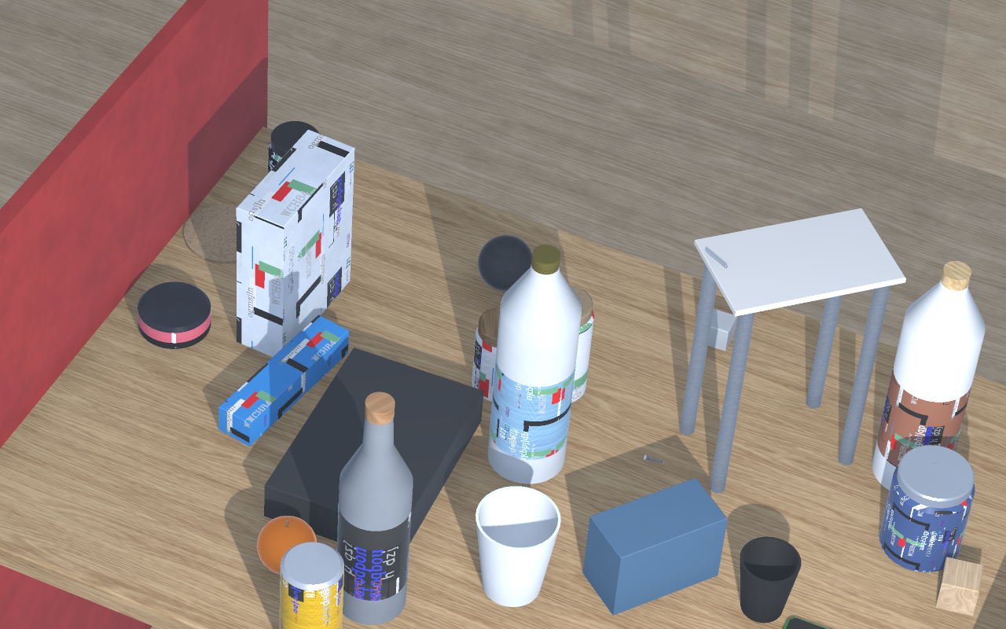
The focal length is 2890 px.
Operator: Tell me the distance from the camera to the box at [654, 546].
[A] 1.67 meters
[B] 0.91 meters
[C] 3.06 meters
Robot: [C]
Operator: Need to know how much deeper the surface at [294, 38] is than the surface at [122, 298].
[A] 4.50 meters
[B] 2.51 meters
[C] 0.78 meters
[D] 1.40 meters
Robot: [D]
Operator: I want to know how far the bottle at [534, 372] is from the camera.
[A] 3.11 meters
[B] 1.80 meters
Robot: [A]
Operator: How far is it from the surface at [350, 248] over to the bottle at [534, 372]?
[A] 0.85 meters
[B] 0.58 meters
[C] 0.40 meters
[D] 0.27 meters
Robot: [C]
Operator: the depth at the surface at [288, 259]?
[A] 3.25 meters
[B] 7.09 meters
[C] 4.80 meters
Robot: [A]
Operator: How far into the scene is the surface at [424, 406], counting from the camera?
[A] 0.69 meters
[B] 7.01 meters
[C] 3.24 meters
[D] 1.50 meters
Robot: [C]
